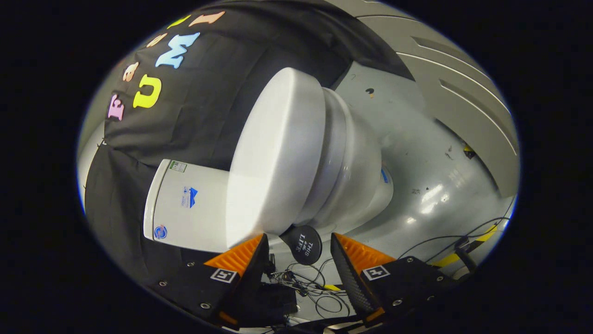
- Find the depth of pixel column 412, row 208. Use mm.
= 354
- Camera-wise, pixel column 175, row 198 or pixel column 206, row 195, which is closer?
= pixel column 175, row 198
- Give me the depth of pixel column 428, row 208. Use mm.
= 311
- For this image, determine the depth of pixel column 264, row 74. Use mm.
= 711
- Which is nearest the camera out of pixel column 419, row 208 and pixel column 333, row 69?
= pixel column 419, row 208
